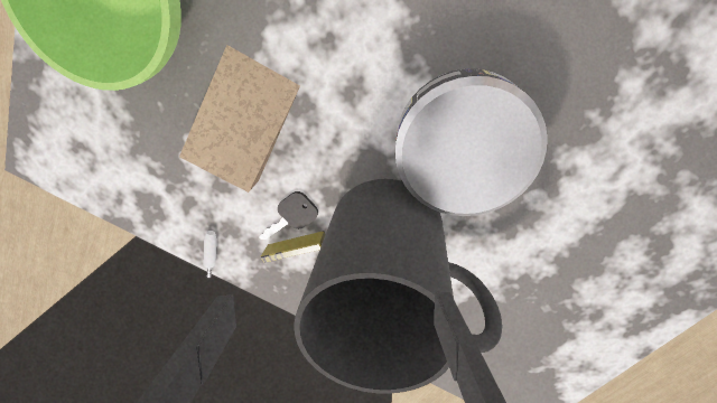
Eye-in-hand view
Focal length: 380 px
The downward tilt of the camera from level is 62°.
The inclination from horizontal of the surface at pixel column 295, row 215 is 0°.
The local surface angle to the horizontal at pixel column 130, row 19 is 0°.
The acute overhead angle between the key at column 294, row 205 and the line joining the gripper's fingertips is 39°.
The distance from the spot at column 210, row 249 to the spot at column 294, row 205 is 3 in.
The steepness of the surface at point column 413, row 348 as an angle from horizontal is 90°.
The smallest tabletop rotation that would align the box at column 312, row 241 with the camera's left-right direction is 19°.
